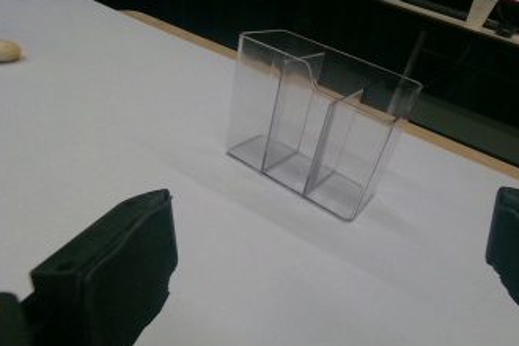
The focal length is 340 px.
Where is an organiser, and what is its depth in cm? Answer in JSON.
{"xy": [321, 104], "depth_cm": 23.1}
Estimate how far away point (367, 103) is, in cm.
27.1
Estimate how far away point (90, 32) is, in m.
0.46
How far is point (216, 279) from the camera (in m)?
0.19
